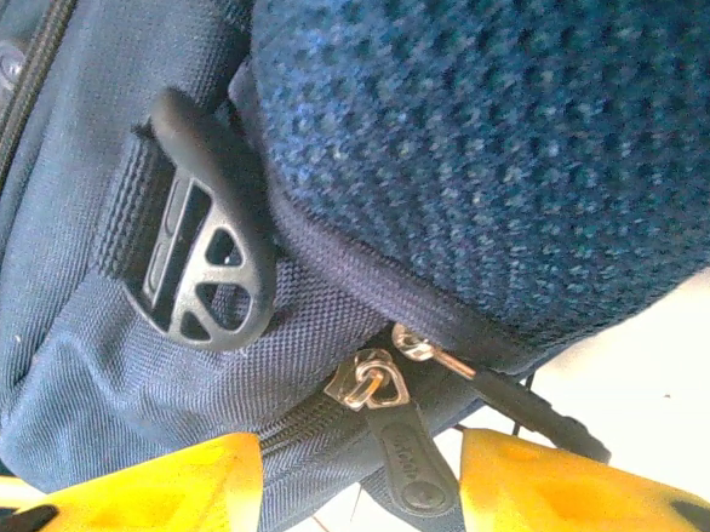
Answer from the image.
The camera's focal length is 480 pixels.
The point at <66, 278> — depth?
around 11cm
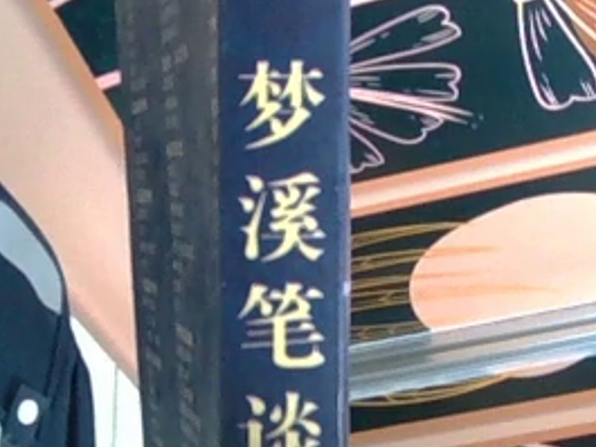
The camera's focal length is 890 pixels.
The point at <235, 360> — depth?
around 6cm
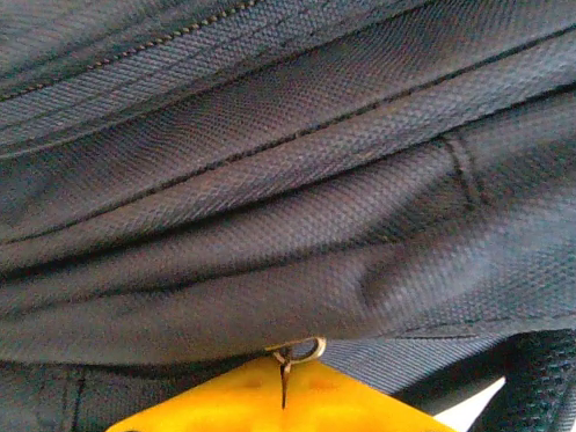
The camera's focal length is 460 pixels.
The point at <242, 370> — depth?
around 9cm
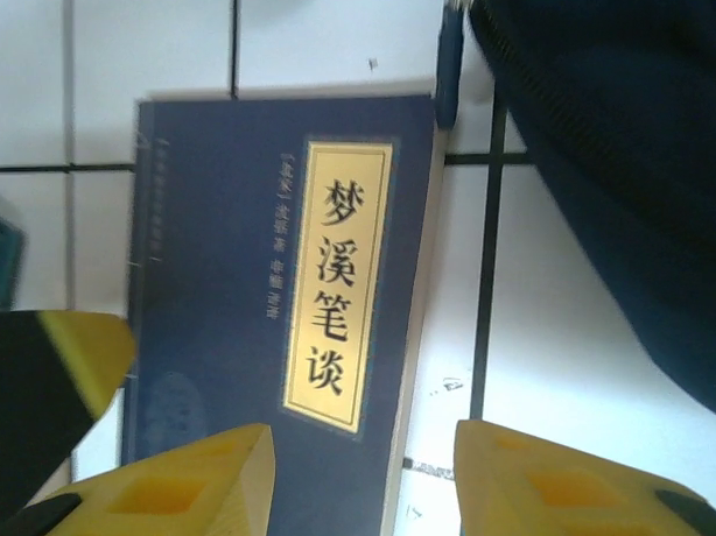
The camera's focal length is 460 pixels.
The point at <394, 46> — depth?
around 15cm
